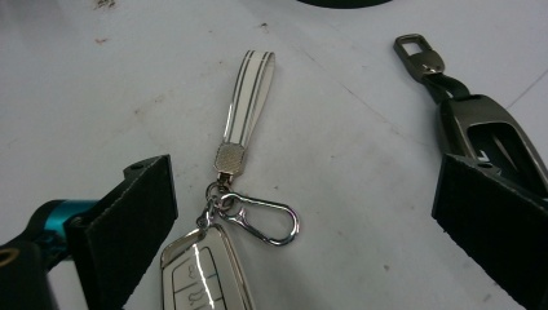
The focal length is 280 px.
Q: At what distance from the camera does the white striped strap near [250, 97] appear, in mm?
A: 171
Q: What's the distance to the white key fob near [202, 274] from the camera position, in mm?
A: 126
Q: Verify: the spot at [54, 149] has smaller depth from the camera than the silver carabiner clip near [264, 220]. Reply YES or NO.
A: NO
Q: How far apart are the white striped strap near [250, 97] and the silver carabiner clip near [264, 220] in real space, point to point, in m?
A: 0.074
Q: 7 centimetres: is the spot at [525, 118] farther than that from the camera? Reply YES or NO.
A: YES
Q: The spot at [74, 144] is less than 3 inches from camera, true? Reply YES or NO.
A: NO
